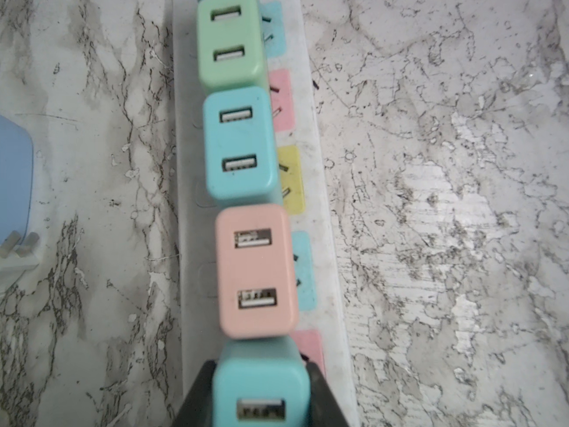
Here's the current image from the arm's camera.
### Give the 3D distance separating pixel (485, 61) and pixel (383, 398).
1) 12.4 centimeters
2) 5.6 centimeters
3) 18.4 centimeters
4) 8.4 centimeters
3)

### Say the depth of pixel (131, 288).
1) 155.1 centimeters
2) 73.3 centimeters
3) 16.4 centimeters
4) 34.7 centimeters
3)

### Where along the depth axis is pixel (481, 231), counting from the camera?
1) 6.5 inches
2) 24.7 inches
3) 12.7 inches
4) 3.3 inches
1)

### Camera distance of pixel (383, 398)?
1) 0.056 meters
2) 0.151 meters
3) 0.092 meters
2)

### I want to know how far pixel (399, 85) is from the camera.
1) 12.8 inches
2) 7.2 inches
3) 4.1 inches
2)

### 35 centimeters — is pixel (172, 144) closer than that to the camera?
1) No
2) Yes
2)

